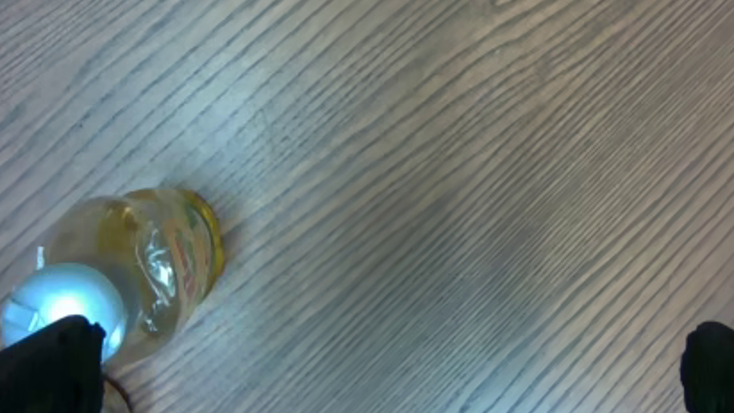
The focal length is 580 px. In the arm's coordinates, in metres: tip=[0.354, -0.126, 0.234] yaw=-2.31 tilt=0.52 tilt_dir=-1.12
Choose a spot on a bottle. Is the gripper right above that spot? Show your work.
Bottle: pixel (129, 267)
Going straight down, the gripper lands at: (321, 220)
Offset right in the image ≈ -0.068 m
Offset up in the image ≈ -0.003 m
Image right, in the arm's axes = (cos(yaw), sin(yaw)) = (cos(-2.31), sin(-2.31)) = (-0.674, -0.739)
Image up, in the arm's axes = (-sin(yaw), cos(yaw)) = (0.739, -0.674)
Move = offset right × image right + offset up × image up = -0.068 × (-0.674, -0.739) + (-0.003) × (0.739, -0.674) = (0.044, 0.052) m
Goal = tip + move = (0.354, -0.126) + (0.044, 0.052) = (0.398, -0.074) m
Length of the move = √(0.044² + 0.052²) = 0.068 m
Lined up (within 0.02 m)? 0.068 ≥ 0.02, so no
